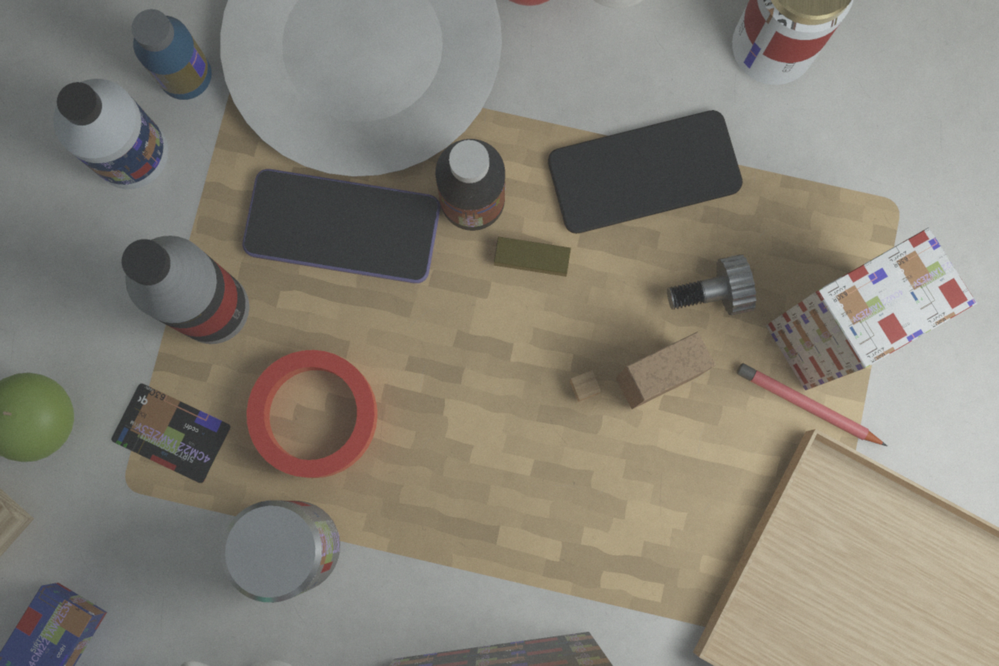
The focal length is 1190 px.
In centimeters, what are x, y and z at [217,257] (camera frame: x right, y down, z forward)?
(-24.0, -6.4, 101.1)

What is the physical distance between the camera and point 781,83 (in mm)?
1026

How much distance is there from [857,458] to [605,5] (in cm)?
44.4

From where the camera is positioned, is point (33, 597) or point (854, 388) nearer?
point (33, 597)

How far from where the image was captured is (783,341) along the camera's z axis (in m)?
0.978

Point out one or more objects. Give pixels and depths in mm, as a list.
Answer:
- phone (341, 225): 1007 mm
- bottle (471, 184): 915 mm

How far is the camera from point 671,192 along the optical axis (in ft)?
3.316

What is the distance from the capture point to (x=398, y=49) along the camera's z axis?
1.034 metres

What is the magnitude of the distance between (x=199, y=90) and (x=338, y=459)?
34.3 cm

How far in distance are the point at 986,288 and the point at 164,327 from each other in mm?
696

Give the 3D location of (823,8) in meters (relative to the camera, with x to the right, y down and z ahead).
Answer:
(0.244, -0.245, 0.896)

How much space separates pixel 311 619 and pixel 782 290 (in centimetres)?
47.8

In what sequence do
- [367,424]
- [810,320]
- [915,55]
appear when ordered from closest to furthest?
[810,320], [367,424], [915,55]

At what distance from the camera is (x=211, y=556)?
97.6 cm

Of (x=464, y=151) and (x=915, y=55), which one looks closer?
(x=464, y=151)

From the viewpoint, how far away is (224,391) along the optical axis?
99.5 cm

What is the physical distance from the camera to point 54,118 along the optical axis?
3.058 ft

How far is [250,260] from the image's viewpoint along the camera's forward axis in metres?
1.011
